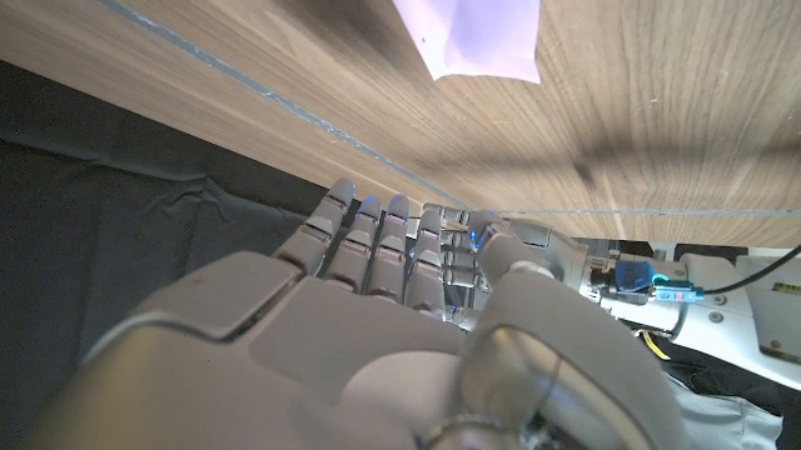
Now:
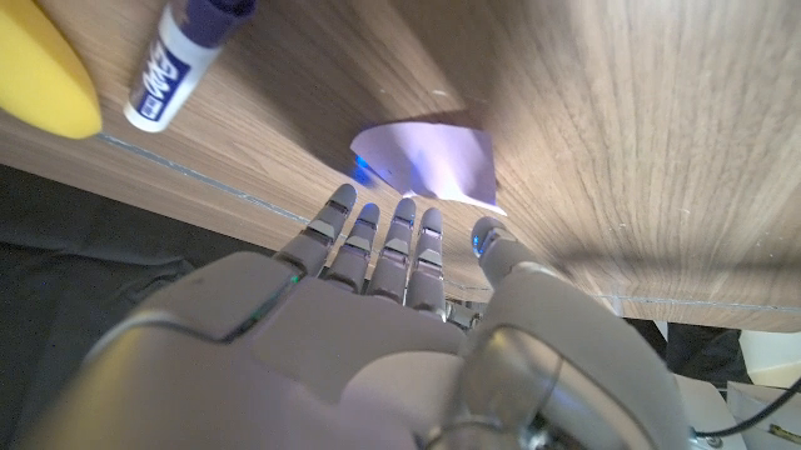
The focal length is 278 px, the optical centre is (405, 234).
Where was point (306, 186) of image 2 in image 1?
[332, 73]
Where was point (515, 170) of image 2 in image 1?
[554, 25]
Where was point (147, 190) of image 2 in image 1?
[169, 95]
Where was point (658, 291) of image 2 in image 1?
[674, 199]
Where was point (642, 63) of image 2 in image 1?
out of view
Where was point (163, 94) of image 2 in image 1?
out of view
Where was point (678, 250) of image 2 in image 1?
[706, 134]
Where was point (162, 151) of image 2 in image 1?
[188, 32]
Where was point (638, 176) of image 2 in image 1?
[683, 22]
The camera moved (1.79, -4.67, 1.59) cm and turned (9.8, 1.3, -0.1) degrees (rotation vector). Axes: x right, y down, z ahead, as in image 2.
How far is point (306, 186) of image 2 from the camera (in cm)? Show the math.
Same point in image 1: (332, 73)
Lens distortion: small, but non-square pixels can throw off triangulation
Depth ≈ 23.3 cm
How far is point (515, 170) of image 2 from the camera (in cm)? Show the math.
Same point in image 1: (554, 25)
Lens distortion: small, but non-square pixels can throw off triangulation
Depth ≈ 15.8 cm
